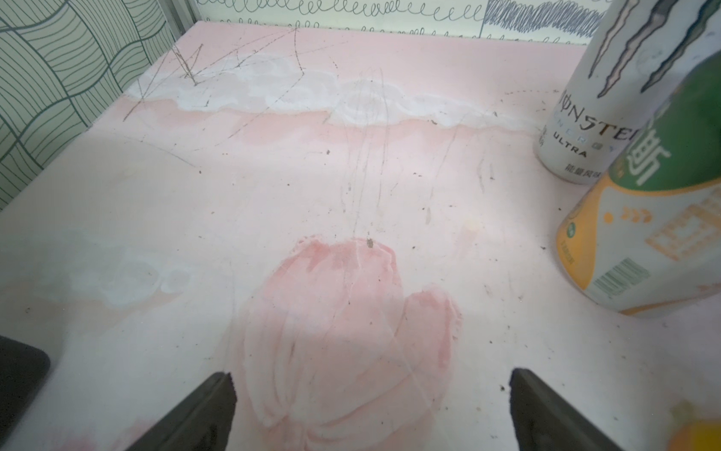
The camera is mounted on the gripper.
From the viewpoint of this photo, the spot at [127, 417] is 13.5 centimeters away.
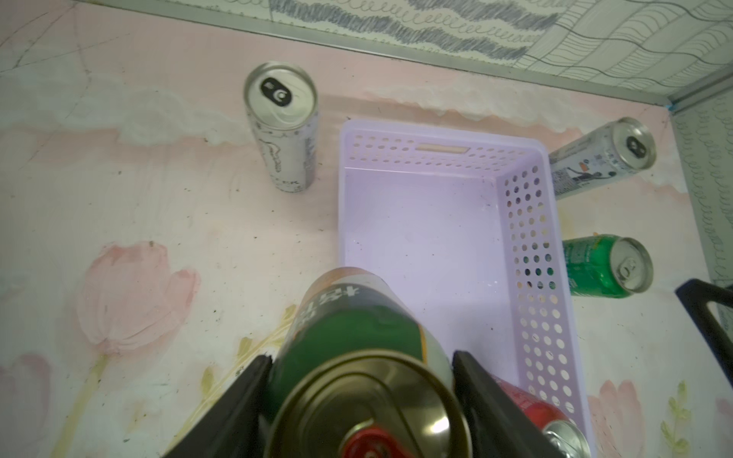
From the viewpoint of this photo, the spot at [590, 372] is 35.9 centimeters away.
